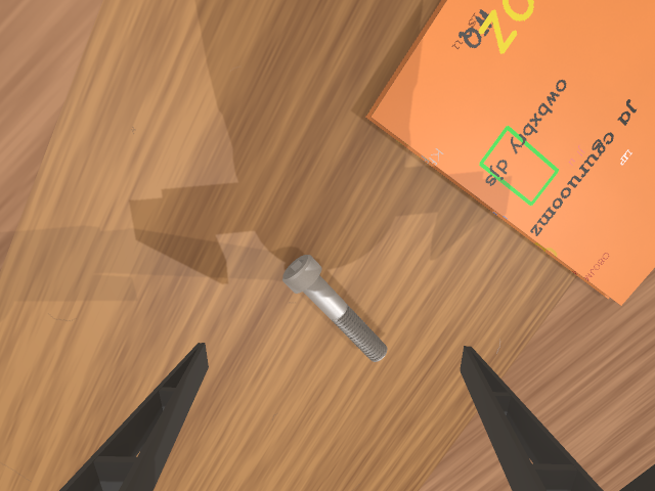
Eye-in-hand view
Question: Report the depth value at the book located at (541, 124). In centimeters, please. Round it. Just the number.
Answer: 18

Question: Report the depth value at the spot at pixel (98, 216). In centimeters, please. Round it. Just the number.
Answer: 17

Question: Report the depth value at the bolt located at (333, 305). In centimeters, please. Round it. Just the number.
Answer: 19

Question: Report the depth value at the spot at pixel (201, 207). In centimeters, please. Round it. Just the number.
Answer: 18

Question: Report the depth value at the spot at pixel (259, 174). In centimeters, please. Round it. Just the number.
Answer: 18

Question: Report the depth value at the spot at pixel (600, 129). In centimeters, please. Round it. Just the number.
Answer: 19

